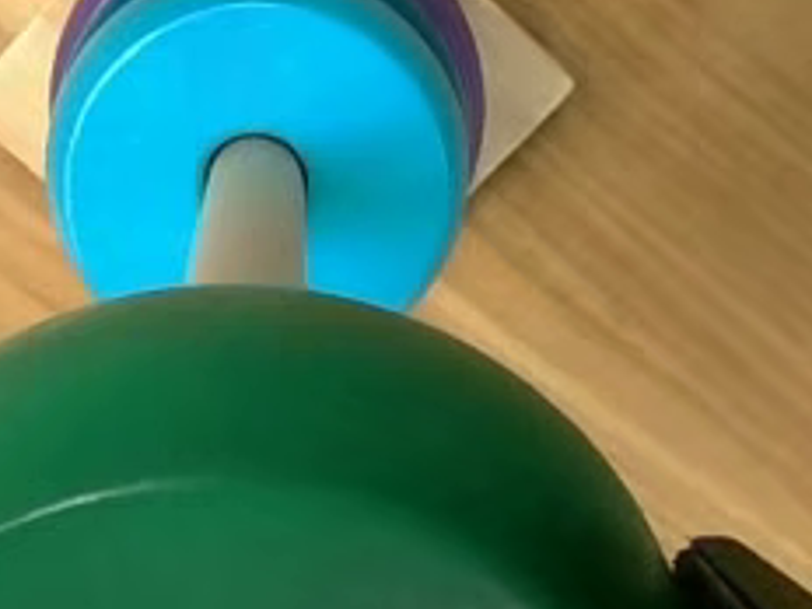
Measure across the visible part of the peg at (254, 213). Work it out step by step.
Actual span ≈ 1.4 cm
Edges: (201, 213), (306, 213)
Span in pixels = 306 − 201 = 105 px
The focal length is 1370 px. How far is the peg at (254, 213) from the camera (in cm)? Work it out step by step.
Depth = focal length × actual span / span in pixels = 1370 × 1.4 / 105 = 18.3 cm
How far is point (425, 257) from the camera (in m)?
0.206
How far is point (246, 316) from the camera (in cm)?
8.5
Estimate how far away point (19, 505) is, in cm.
7.4
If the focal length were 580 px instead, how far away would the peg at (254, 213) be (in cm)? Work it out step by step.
Depth = focal length × actual span / span in pixels = 580 × 1.4 / 105 = 7.7 cm
